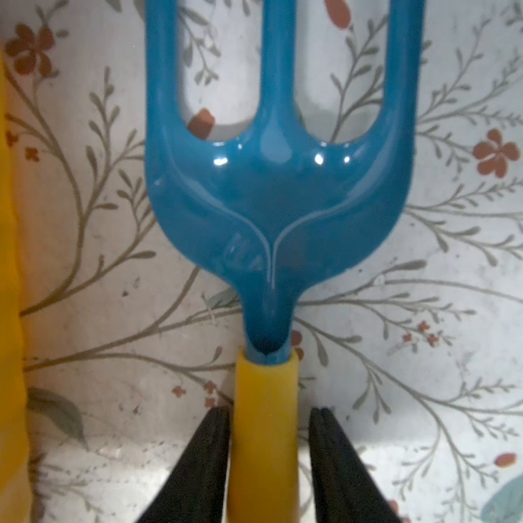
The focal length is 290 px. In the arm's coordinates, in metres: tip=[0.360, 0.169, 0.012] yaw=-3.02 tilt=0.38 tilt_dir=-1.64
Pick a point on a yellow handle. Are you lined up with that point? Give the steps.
Yellow handle: at (275, 463)
Where the gripper would land: (275, 424)
Offset right in the picture ≈ -0.001 m
Offset up in the picture ≈ -0.002 m
Picture right, in the arm's axes = (cos(yaw), sin(yaw)) = (cos(-3.02), sin(-3.02)) = (-0.993, -0.121)
Picture up, in the arm's axes = (-sin(yaw), cos(yaw)) = (0.121, -0.993)
Move = offset right × picture right + offset up × picture up = -0.001 × (-0.993, -0.121) + (-0.002) × (0.121, -0.993) = (0.001, 0.002) m
Goal = tip + move = (0.360, 0.169) + (0.001, 0.002) = (0.361, 0.171) m
Length of the move = √(0.001² + 0.002²) = 0.002 m
Lined up (within 0.02 m)? 0.002 < 0.02, so yes
